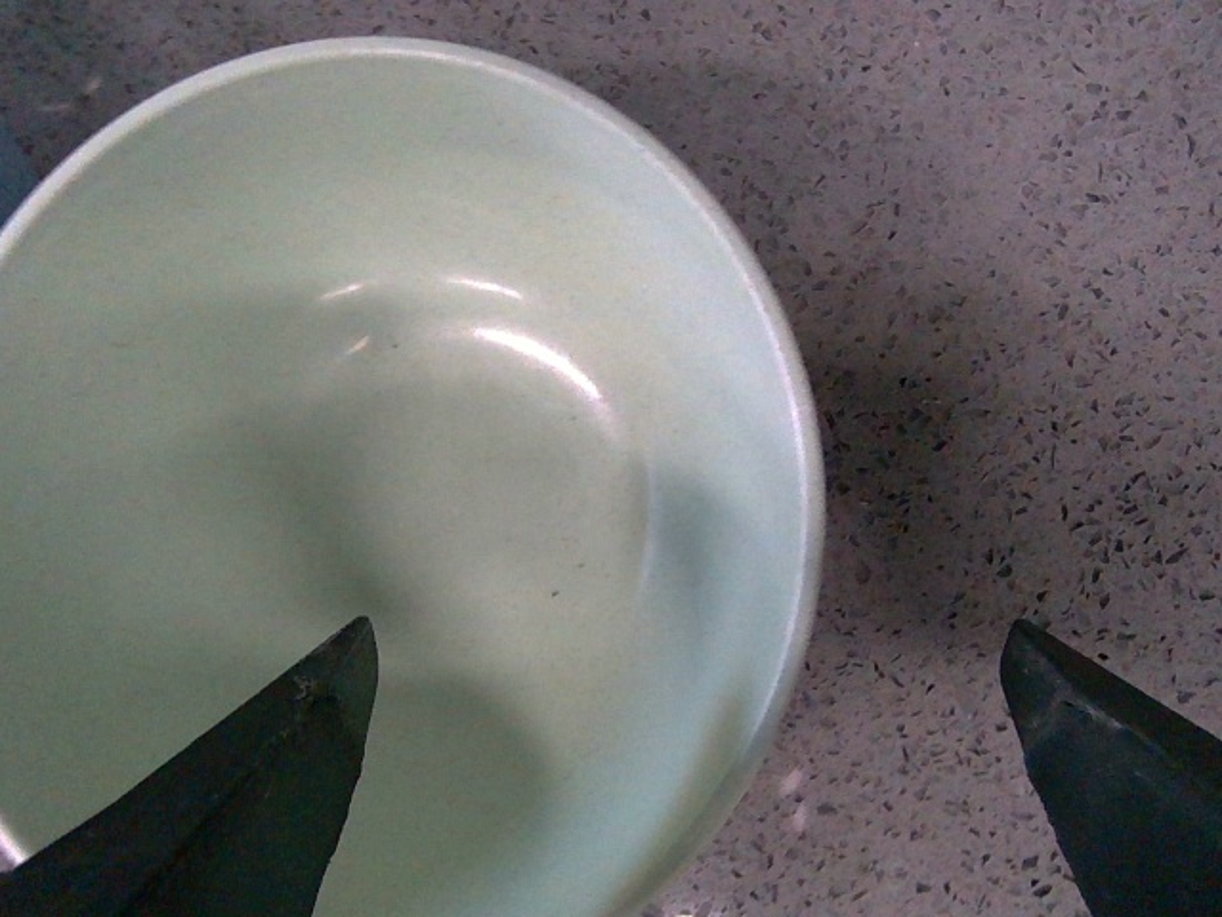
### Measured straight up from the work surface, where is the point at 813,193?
about 0.0cm

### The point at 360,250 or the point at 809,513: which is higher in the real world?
the point at 809,513

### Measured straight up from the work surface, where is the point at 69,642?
about 4.1cm

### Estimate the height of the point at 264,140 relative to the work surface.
about 5.2cm

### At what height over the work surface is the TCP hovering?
about 5.3cm

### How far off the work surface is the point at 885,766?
about 0.0cm

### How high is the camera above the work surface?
about 15.5cm

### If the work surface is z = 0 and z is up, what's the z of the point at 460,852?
about 3.0cm

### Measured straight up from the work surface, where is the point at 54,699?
about 4.5cm

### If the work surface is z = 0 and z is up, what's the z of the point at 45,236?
about 5.8cm

